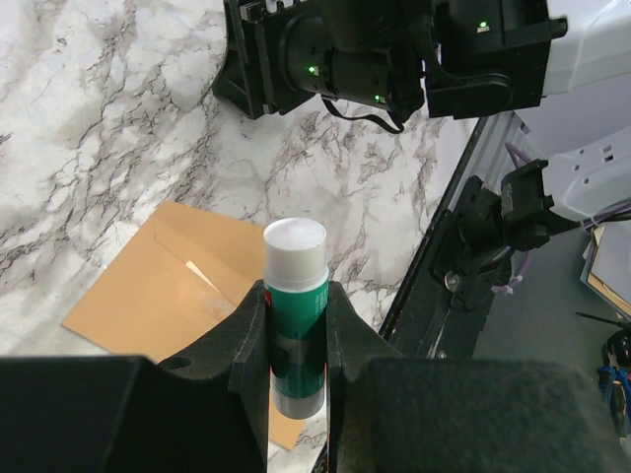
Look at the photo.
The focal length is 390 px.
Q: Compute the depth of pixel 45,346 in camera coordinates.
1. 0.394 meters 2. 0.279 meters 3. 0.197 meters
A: 2
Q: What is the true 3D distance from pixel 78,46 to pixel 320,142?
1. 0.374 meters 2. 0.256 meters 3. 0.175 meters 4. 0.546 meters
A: 2
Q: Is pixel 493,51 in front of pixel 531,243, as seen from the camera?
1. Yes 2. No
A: 1
